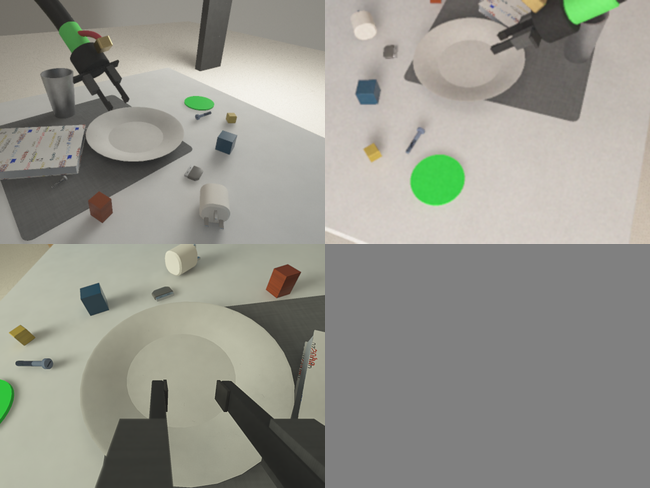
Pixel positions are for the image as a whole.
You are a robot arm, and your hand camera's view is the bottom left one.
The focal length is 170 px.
How far does the plug seen at (x=162, y=293) lie from the point of view of this shot?
29.4 cm.

From the camera, how far is the bolt seen at (x=45, y=363)?
22.9 cm.

Which of these two is further from the camera: the spot at pixel (x=208, y=349), the cube seen at (x=94, y=299)?
The cube seen at (x=94, y=299).

What's the z-distance of the block seen at (x=282, y=280) from the camera?
24.0 cm.

Find the depth of the spot at pixel (x=117, y=309).
29.8 cm.

Report the depth value at the plate seen at (x=191, y=375).
19.8 cm.

Depth of the spot at pixel (x=263, y=374) from the viewer?
17.6 cm.

please estimate depth for the spot at pixel (x=15, y=388)
22.9 cm.

